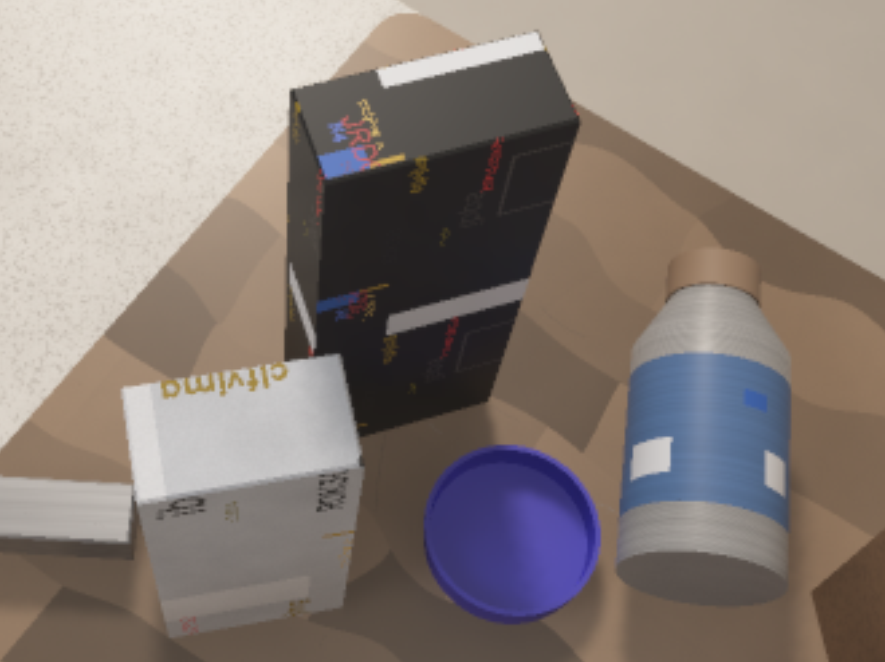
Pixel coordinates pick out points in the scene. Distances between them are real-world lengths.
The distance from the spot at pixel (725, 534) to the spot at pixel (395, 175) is 0.160 metres.
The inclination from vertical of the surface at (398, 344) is 0°.
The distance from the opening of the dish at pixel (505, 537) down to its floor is 0.010 metres.
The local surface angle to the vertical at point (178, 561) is 0°.
